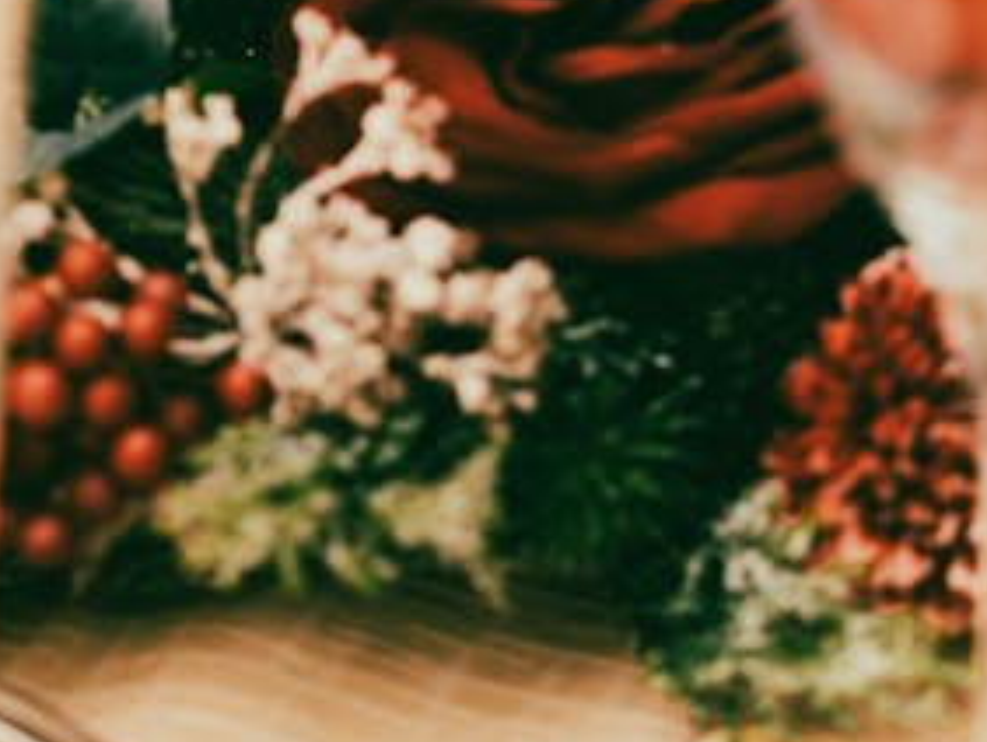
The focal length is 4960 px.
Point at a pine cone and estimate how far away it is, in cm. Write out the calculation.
Location: (908, 449)
Endpoints: (824, 327), (971, 621)
Apparent span = √((971 - 824)² + (621 - 327)²) = 329 px
Real span ≈ 4.6 cm
Depth = focal length × real span / apparent span = 4960 × 4.6 / 329 = 69.3 cm
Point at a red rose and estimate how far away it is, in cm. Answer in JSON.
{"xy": [586, 40], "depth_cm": 71.5}
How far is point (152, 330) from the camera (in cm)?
69.7
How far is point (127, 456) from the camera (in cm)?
69.2
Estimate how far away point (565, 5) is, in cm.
71.5
